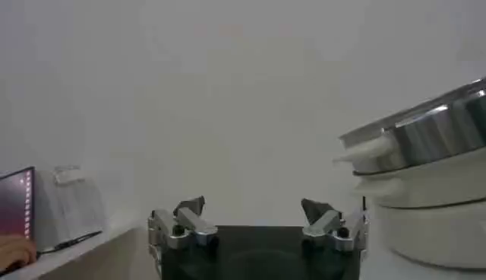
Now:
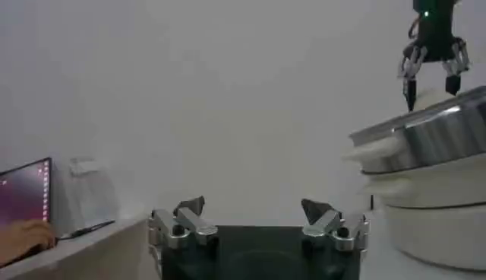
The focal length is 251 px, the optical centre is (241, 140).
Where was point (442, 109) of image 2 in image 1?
[430, 108]
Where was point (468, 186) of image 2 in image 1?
[458, 185]
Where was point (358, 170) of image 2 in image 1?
[351, 171]
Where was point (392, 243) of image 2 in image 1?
[385, 244]
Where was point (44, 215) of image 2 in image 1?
[26, 228]
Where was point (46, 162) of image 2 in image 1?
[29, 172]
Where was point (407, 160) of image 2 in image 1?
[398, 160]
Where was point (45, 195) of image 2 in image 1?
[27, 206]
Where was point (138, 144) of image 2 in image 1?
[126, 151]
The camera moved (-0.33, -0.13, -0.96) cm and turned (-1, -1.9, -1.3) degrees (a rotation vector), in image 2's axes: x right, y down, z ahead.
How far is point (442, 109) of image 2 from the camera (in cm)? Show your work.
Match in image 1: (430, 108)
Lens distortion: small
With the camera's turn undone = (430, 108) rotated by (1, 1.9, 1.3) degrees = (445, 107)
Parallax in x = 445 - 442 = 3 px, too small to triangulate
Depth: about 32.2 cm
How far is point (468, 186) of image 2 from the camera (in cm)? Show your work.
Match in image 1: (458, 185)
Lens distortion: small
With the camera's turn undone = (458, 185) rotated by (1, 1.9, 1.3) degrees = (471, 187)
Parallax in x = 471 - 468 = 3 px, too small to triangulate
Depth: about 32.1 cm
